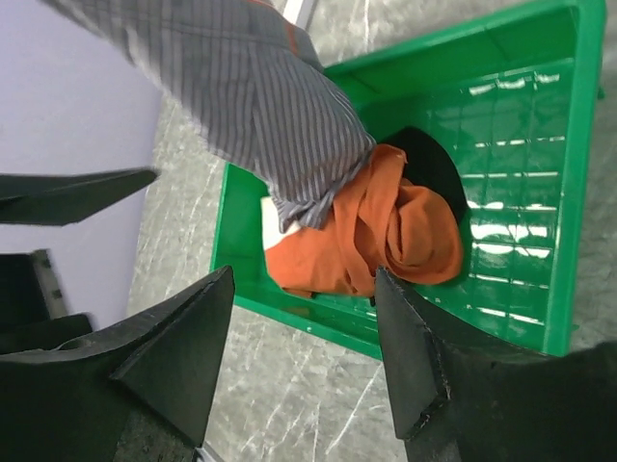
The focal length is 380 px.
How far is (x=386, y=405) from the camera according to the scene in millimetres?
338

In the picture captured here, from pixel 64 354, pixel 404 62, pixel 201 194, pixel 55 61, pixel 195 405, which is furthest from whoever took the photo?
pixel 55 61

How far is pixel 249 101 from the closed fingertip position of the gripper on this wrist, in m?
0.163

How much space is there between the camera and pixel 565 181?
0.677 feet

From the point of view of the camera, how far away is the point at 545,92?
27.2 centimetres

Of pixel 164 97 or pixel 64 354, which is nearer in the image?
pixel 64 354

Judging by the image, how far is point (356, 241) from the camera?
33.0 cm

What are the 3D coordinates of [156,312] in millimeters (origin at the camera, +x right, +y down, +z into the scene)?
(-41, 21, 96)

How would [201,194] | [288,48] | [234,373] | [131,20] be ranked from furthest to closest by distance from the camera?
[201,194]
[234,373]
[288,48]
[131,20]

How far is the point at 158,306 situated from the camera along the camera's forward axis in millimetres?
101

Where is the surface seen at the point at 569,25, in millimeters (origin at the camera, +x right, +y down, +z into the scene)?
(156, -125, 230)

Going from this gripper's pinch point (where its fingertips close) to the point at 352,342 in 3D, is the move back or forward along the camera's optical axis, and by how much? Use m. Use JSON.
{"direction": "forward", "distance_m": 0.145}

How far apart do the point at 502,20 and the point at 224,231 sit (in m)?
0.348

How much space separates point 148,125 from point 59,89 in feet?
0.554

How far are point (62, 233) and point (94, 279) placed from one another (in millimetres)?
112

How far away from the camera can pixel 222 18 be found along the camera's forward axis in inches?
9.19

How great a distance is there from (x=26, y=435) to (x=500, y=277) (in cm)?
29.0

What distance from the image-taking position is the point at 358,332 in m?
0.316

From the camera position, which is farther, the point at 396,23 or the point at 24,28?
the point at 24,28

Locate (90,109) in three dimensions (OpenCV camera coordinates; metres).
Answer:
(-0.445, -0.237, 0.740)

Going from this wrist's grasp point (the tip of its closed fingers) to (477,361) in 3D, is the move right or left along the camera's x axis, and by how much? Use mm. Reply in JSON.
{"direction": "right", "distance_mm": 30}

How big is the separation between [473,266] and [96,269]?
0.748 m

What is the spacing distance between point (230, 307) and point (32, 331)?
0.138m

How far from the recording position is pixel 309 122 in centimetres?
29.4

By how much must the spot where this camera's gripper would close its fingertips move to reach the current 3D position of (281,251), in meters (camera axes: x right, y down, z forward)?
(-0.032, 0.007, 0.270)

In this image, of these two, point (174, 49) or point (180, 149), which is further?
point (180, 149)

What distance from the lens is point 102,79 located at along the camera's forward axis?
75.0 centimetres
